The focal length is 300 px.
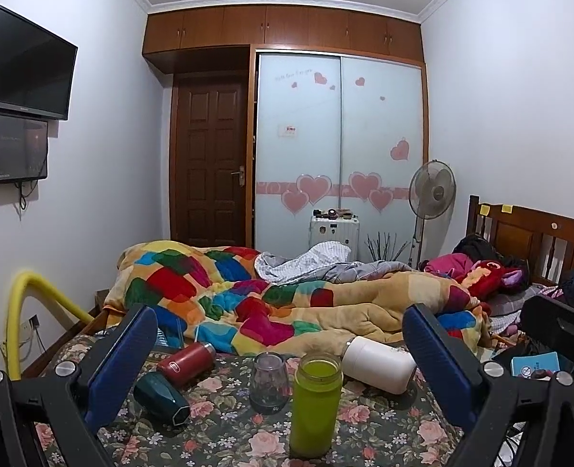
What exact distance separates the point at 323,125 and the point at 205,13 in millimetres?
1481

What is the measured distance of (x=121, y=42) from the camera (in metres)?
1.643

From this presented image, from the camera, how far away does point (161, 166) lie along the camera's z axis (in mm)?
2875

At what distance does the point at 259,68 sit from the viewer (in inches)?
85.62

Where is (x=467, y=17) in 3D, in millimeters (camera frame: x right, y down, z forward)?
(1288, -1495, 1349)

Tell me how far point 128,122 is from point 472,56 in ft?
8.753

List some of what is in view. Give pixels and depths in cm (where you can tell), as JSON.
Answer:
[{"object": "dark teal cup", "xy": [162, 397], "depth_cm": 38.9}, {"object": "fan", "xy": [432, 194], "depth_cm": 186.8}, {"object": "yellow pipe", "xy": [15, 313]}, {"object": "blue box", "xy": [536, 365]}, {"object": "white cup", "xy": [380, 365], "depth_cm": 47.2}, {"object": "clear glass", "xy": [269, 381]}]

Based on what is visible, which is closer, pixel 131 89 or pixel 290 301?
pixel 290 301

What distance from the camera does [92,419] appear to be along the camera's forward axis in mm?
65

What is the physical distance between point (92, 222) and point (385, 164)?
2.287 meters

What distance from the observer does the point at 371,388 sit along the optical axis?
1.631 feet

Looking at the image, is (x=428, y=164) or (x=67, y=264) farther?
(x=428, y=164)

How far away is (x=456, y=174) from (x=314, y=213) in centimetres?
114.4

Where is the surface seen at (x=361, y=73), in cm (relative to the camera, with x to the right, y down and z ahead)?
(64.0, -134.4, 218.0)

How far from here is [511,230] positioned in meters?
1.237

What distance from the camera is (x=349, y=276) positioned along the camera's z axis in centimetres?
107.6

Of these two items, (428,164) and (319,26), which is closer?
(428,164)

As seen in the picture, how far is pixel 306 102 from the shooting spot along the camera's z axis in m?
2.241
